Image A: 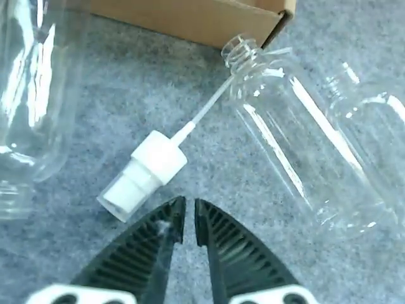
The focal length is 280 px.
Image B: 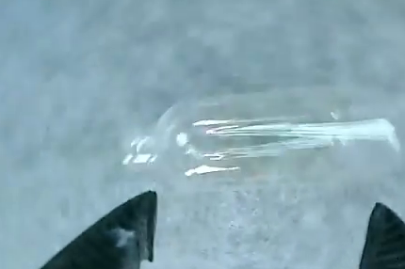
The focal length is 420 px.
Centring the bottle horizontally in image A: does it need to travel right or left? left
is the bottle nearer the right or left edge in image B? right
